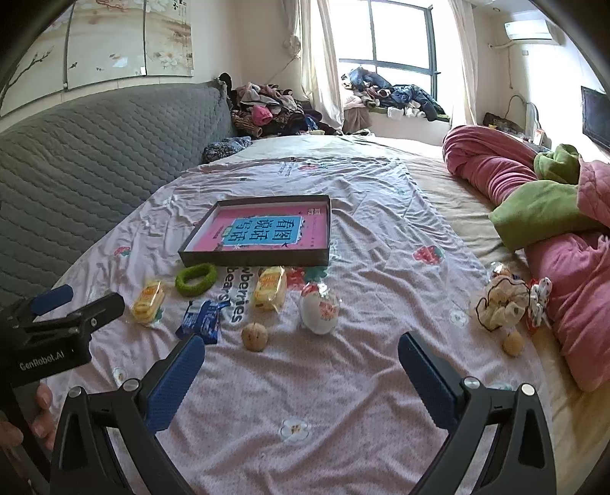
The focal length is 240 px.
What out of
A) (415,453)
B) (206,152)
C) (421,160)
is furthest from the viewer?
(206,152)

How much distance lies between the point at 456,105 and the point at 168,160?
3056 mm

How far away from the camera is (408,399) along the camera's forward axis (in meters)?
0.207

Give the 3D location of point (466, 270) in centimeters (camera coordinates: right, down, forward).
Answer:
(30.6, 0.7, 36.1)

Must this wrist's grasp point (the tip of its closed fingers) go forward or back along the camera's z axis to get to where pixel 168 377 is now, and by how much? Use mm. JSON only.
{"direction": "back", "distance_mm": 56}

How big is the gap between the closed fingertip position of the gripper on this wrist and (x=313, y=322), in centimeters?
14.1

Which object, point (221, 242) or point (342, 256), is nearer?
point (342, 256)

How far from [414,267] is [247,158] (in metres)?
1.061

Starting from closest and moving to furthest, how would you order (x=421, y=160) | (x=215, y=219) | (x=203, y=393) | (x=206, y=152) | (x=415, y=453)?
(x=415, y=453)
(x=203, y=393)
(x=215, y=219)
(x=421, y=160)
(x=206, y=152)

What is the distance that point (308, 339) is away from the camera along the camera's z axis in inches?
11.07

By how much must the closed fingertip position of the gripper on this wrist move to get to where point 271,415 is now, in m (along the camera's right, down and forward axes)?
(-0.034, 0.120, 0.080)

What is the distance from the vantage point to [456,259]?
0.388 meters

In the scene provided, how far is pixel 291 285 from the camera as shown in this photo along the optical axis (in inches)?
14.89

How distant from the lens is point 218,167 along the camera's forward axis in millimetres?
936

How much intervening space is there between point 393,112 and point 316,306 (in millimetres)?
2867

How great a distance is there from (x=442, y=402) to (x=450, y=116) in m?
3.381

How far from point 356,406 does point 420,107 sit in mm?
3093

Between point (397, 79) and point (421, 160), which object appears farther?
point (397, 79)

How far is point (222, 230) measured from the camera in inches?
20.86

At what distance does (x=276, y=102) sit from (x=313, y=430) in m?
2.220

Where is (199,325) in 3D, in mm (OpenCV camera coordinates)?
(-141, 81, 291)

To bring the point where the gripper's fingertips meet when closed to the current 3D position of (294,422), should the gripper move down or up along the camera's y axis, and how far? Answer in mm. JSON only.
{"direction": "down", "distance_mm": 125}

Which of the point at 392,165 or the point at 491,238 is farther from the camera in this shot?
the point at 392,165

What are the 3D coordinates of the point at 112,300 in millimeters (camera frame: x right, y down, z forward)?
(-139, 25, 128)

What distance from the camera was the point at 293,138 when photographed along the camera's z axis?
149.1 cm

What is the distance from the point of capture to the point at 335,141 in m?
1.337

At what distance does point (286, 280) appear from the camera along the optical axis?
369mm
